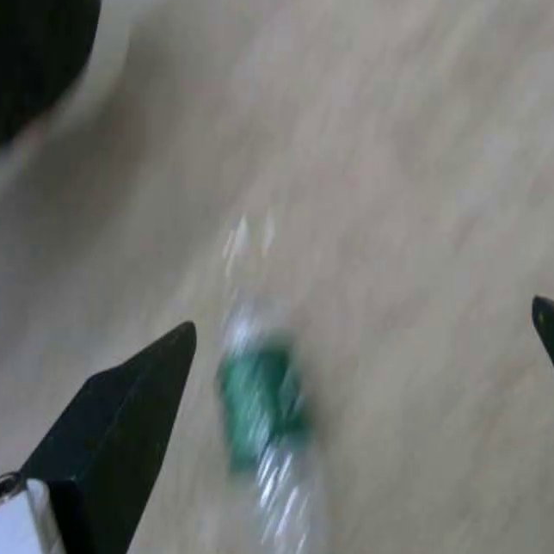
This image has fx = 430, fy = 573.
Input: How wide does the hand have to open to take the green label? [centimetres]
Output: 6.2 cm
